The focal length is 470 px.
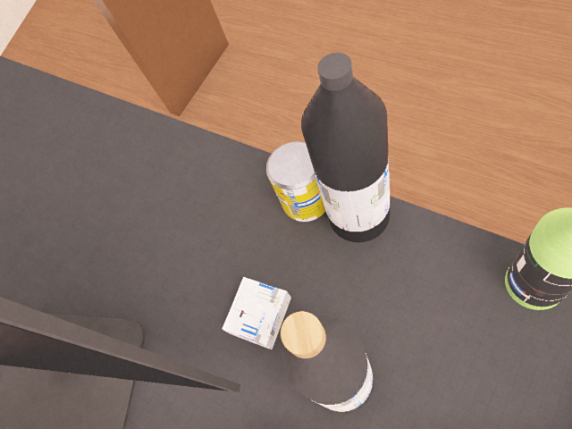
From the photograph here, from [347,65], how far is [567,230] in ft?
0.827

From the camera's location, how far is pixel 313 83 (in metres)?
2.020

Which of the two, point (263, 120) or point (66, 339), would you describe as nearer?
point (66, 339)

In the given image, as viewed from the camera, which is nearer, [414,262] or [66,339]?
[66,339]

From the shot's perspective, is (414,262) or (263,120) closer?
(414,262)

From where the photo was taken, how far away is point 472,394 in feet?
1.845

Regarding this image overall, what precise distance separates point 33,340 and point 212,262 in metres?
0.453

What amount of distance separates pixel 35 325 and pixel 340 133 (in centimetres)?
32.1

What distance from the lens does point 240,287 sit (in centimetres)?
64.3

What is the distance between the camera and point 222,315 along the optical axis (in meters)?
0.667

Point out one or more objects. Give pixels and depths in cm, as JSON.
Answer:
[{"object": "box", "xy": [257, 313], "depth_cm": 62.2}, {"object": "bottle", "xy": [349, 150], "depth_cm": 46.2}, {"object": "can", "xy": [295, 181], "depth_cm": 60.8}]

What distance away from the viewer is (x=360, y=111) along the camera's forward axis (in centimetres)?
44.4

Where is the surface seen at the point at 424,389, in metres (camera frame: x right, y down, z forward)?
(0.167, 0.211, 0.575)

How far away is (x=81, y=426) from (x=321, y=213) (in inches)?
17.53

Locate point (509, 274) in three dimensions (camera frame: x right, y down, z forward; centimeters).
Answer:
(27.2, 7.3, 58.3)

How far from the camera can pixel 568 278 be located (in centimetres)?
47.6

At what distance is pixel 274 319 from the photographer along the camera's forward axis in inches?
24.18

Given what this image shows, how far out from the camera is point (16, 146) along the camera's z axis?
90.2 cm
